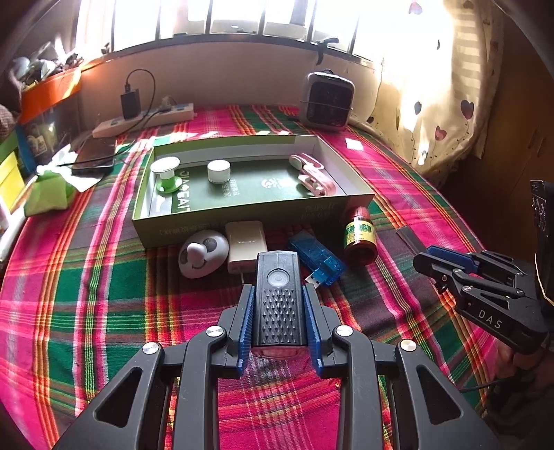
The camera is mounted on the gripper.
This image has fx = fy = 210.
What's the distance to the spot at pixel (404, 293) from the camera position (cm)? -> 17.6 cm.
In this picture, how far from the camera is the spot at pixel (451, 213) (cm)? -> 29.9 cm.
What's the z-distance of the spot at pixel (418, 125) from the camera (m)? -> 0.476 m.
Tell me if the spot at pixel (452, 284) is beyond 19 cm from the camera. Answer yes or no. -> No.
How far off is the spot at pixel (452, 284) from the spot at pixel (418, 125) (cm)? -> 59.1 cm.
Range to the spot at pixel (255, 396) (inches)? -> 4.3 in.
